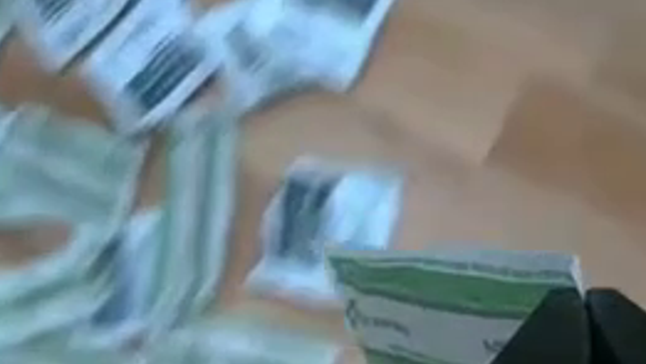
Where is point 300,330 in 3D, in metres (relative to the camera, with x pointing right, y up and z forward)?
(-0.007, -0.055, 0.308)

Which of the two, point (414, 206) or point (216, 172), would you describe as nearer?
point (414, 206)

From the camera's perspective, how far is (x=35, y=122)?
1.314ft

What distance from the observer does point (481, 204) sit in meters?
0.286

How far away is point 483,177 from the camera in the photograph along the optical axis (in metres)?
0.288

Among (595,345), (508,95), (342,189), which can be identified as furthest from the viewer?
(342,189)

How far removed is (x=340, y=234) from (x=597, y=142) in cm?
10.1

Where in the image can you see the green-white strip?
(436, 303)

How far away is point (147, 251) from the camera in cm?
35.2

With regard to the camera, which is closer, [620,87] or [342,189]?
[620,87]

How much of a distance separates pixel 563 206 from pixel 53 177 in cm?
22.9

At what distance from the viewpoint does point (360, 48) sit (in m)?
0.324

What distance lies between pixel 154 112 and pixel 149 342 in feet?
0.320

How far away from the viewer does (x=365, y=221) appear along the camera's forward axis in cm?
30.4

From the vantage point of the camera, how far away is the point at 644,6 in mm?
272

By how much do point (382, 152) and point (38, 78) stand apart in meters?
0.183

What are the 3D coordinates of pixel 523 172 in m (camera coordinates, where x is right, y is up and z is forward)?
(0.072, 0.004, 0.280)

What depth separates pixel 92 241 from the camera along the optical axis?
366 millimetres
